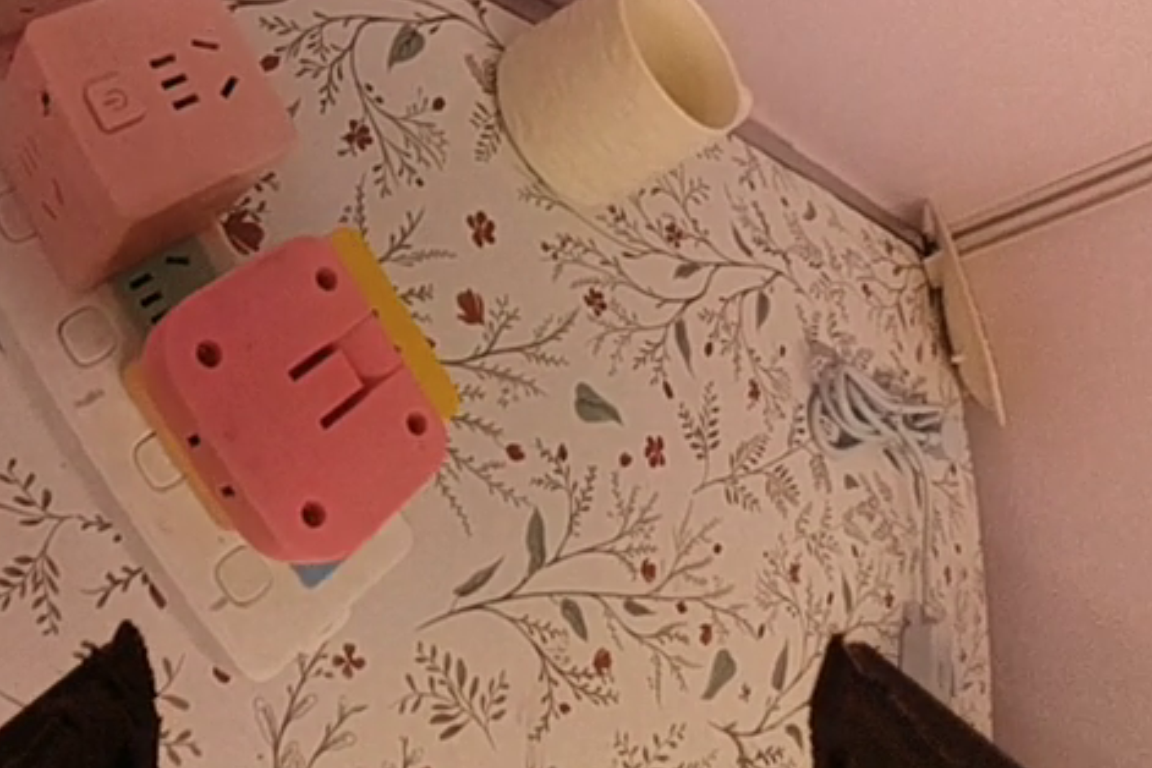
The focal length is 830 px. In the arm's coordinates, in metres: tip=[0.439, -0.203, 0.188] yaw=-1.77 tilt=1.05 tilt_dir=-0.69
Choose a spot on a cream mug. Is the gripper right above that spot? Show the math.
Cream mug: at (624, 91)
Where the gripper would land: (104, 633)
Error right in the picture ≈ 0.167 m
Error up in the picture ≈ 0.231 m
Picture right, in the arm's axes = (cos(yaw), sin(yaw)) = (cos(-1.77), sin(-1.77)) = (-0.198, -0.980)
Picture up, in the arm's axes = (-sin(yaw), cos(yaw)) = (0.980, -0.198)
Move = error right · picture right + error up · picture up = 0.167 · (-0.198, -0.980) + 0.231 · (0.980, -0.198) = (0.193, -0.209) m
Target = tip + move = (0.439, -0.203) + (0.193, -0.209) = (0.632, -0.412) m
Length of the move = √(0.193² + (-0.209)²) = 0.284 m
Lined up (within 0.02 m)? 0.284 ≥ 0.02, so no
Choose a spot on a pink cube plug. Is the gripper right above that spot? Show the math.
Pink cube plug: at (294, 397)
Where the gripper would land: (104, 633)
Error right in the picture ≈ 0.009 m
Error up in the picture ≈ 0.057 m
Picture right, in the arm's axes = (cos(yaw), sin(yaw)) = (cos(-1.77), sin(-1.77)) = (-0.198, -0.980)
Picture up, in the arm's axes = (-sin(yaw), cos(yaw)) = (0.980, -0.198)
Move = error right · picture right + error up · picture up = 0.009 · (-0.198, -0.980) + 0.057 · (0.980, -0.198) = (0.054, -0.020) m
Target = tip + move = (0.439, -0.203) + (0.054, -0.020) = (0.493, -0.223) m
Length of the move = √(0.054² + (-0.020)²) = 0.058 m
Lined up (within 0.02 m)? 0.058 ≥ 0.02, so no
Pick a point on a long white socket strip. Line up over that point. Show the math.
Long white socket strip: at (258, 593)
Where the gripper would land: (104, 633)
Error right in the picture ≈ 0.038 m
Error up in the picture ≈ 0.018 m
Picture right, in the arm's axes = (cos(yaw), sin(yaw)) = (cos(-1.77), sin(-1.77)) = (-0.198, -0.980)
Picture up, in the arm's axes = (-sin(yaw), cos(yaw)) = (0.980, -0.198)
Move = error right · picture right + error up · picture up = 0.038 · (-0.198, -0.980) + 0.018 · (0.980, -0.198) = (0.010, -0.041) m
Target = tip + move = (0.439, -0.203) + (0.010, -0.041) = (0.449, -0.244) m
Length of the move = √(0.010² + (-0.041)²) = 0.042 m
Already lined up (within 0.02 m)? 0.042 ≥ 0.02, so no
